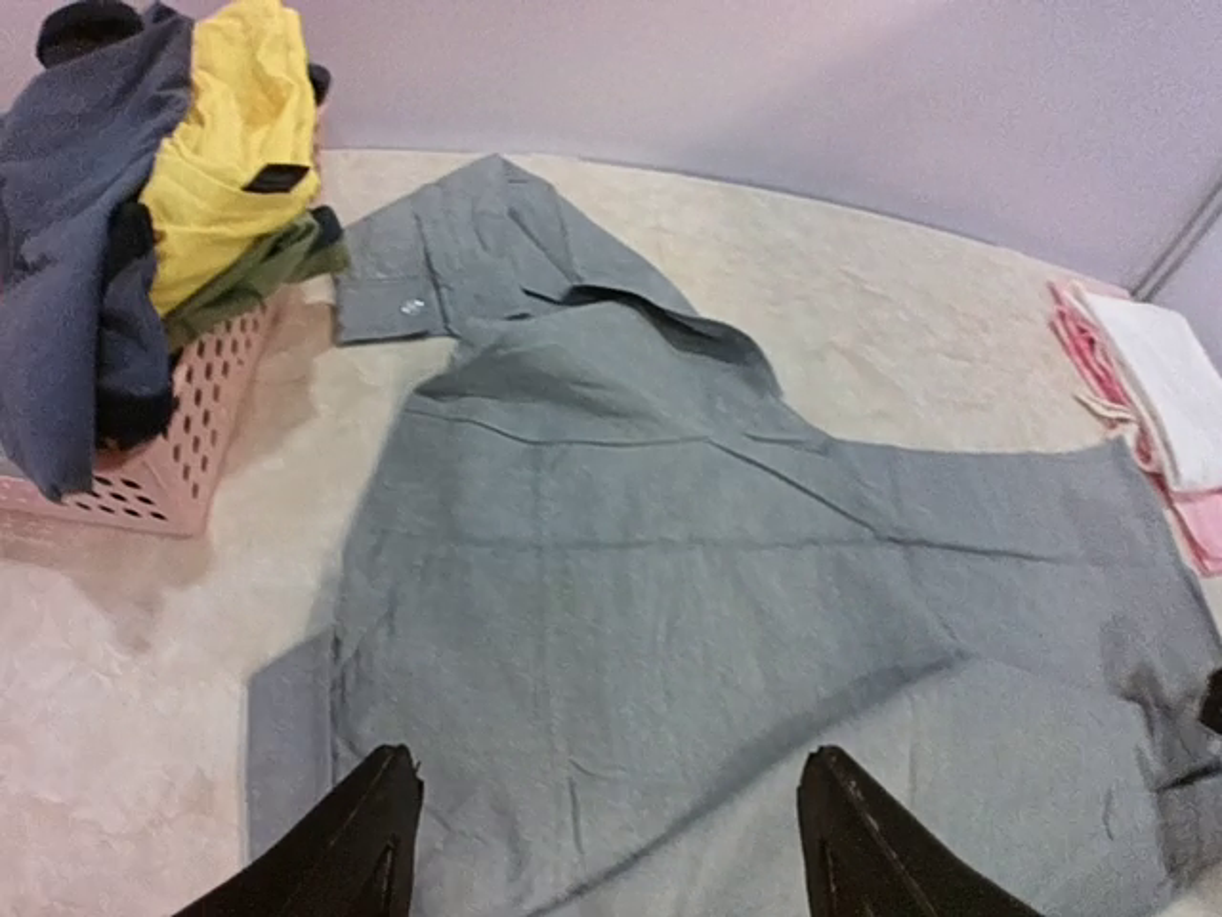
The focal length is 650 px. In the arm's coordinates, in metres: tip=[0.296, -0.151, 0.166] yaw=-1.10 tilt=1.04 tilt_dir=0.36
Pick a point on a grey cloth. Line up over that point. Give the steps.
Grey cloth: pixel (625, 587)
Where the gripper would land: (528, 814)
Error right in the picture ≈ 0.041 m
Error up in the picture ≈ 0.106 m
Picture right, in the arm's axes = (cos(yaw), sin(yaw)) = (cos(-1.10), sin(-1.10)) = (0.454, -0.891)
Picture up, in the arm's axes = (-sin(yaw), cos(yaw)) = (0.891, 0.454)
Move = error right * picture right + error up * picture up = 0.041 * (0.454, -0.891) + 0.106 * (0.891, 0.454) = (0.113, 0.012) m
New position = tip + move = (0.296, -0.151) + (0.113, 0.012) = (0.409, -0.139) m
Length of the move = sqrt(0.113^2 + 0.012^2) = 0.114 m
Lined up before moving (within 0.02 m)? 0.114 >= 0.02, so no
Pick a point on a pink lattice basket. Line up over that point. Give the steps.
Pink lattice basket: pixel (155, 488)
Where the gripper would land: (528, 814)
Error right in the picture ≈ -0.165 m
Error up in the picture ≈ 0.101 m
Picture right, in the arm's axes = (cos(yaw), sin(yaw)) = (cos(-1.10), sin(-1.10)) = (0.454, -0.891)
Picture up, in the arm's axes = (-sin(yaw), cos(yaw)) = (0.891, 0.454)
Move = error right * picture right + error up * picture up = -0.165 * (0.454, -0.891) + 0.101 * (0.891, 0.454) = (0.015, 0.193) m
New position = tip + move = (0.296, -0.151) + (0.015, 0.193) = (0.311, 0.042) m
Length of the move = sqrt(0.015^2 + 0.193^2) = 0.194 m
Lined up before moving (within 0.02 m)? 0.194 >= 0.02, so no
